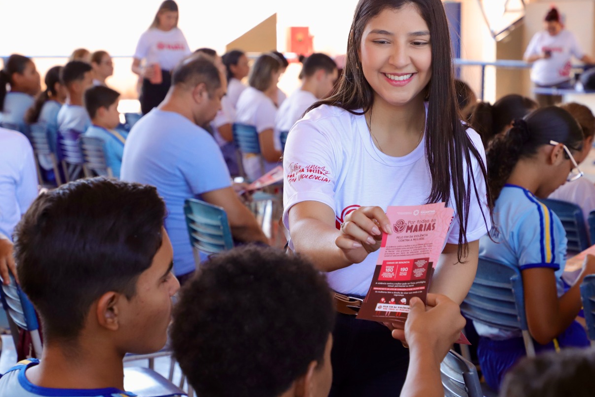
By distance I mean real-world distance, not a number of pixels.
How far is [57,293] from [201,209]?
1820 millimetres

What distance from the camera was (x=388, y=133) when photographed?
5.54 feet

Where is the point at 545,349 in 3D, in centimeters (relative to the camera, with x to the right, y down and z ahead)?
(85, 52, 250)

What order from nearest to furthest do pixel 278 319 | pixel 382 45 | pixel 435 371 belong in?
pixel 278 319
pixel 435 371
pixel 382 45

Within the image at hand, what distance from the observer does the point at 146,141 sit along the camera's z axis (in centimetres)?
354

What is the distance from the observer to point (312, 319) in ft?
3.48

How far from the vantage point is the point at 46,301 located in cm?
132

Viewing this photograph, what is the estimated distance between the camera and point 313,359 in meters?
1.07

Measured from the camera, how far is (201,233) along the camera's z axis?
3188 mm

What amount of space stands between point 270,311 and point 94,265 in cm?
42

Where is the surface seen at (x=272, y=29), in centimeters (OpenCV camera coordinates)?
(-34, -232, 1014)

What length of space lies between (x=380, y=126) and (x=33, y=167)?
2.42 meters

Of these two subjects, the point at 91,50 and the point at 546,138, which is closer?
the point at 546,138

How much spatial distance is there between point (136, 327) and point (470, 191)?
790mm

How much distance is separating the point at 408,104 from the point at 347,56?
20cm

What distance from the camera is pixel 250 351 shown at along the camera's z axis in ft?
3.33

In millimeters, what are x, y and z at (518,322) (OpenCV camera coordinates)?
(730, 409, 2417)

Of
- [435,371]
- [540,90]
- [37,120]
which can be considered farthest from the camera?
[540,90]

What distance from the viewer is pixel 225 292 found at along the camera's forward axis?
1038 millimetres

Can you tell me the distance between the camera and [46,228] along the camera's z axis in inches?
50.9

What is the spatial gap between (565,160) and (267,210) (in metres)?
4.65

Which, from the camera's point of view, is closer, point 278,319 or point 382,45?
point 278,319
